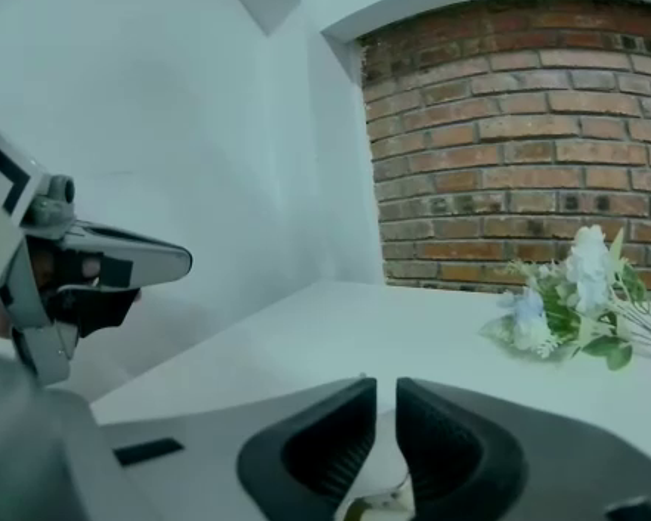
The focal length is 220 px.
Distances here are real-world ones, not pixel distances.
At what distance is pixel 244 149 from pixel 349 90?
336 mm

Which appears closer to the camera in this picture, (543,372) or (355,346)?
(543,372)

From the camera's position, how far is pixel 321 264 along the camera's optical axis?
557 mm

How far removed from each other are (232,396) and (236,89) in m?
0.64

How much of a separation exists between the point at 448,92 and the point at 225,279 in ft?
2.29

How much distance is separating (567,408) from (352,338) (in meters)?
0.25

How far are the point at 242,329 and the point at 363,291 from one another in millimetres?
236

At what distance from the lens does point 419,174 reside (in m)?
0.54

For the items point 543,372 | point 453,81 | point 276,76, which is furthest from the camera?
point 276,76

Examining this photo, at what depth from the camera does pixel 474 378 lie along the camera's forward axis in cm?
16.3

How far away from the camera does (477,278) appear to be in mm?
491

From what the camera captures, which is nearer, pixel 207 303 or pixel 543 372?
pixel 543 372

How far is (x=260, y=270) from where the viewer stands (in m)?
0.57

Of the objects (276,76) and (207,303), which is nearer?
(207,303)

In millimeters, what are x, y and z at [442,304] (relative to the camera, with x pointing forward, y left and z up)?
(315, -182, -71)

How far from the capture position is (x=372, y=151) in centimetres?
60.5

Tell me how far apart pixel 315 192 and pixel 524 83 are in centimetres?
56.5

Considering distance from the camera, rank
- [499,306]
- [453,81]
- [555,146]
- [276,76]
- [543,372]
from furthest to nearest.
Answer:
[276,76]
[453,81]
[555,146]
[499,306]
[543,372]

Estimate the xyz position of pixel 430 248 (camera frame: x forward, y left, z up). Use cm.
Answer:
(56.2, -28.4, 3.4)

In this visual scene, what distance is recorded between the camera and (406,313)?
1.042ft

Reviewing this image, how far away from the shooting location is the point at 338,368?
238 mm

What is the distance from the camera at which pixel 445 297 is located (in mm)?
335

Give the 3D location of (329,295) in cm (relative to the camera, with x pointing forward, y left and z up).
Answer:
(45.3, -0.8, -7.2)
